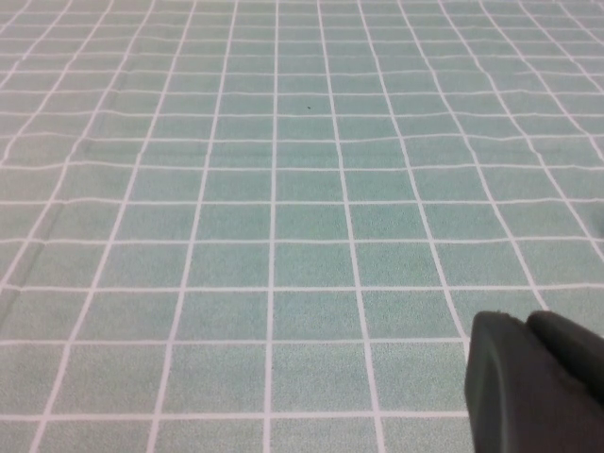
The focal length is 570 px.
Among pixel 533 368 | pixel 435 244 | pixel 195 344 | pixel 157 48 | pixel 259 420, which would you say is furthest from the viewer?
pixel 157 48

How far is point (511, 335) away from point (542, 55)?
525mm

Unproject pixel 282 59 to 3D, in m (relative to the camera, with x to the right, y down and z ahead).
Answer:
(-0.015, -0.167, 0.543)

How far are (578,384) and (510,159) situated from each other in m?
0.347

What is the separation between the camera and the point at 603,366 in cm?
8.8

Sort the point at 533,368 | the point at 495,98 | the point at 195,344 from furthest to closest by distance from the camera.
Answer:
the point at 495,98, the point at 195,344, the point at 533,368

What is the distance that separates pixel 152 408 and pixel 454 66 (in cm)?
42.0

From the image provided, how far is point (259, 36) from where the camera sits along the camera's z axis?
0.590 m

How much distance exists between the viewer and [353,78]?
51.2 centimetres

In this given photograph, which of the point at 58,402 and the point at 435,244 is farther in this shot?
the point at 435,244

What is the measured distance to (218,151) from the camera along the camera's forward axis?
0.415 meters

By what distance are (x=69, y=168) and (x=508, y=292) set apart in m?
0.295

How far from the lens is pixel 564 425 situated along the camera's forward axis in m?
0.073

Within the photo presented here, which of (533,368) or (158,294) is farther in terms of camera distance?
(158,294)

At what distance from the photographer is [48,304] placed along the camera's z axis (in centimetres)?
29.7

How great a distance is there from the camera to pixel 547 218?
351 mm

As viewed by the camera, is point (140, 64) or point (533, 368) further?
point (140, 64)

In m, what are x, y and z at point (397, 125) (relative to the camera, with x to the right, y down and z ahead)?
(0.077, -0.086, 0.445)

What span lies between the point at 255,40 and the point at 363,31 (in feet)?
0.377

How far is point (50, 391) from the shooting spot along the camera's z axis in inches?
10.05

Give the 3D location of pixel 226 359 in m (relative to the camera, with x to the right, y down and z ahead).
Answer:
(-0.034, 0.058, 0.269)

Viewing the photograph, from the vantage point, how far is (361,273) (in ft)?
1.030

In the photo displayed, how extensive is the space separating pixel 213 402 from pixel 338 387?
5.5 centimetres
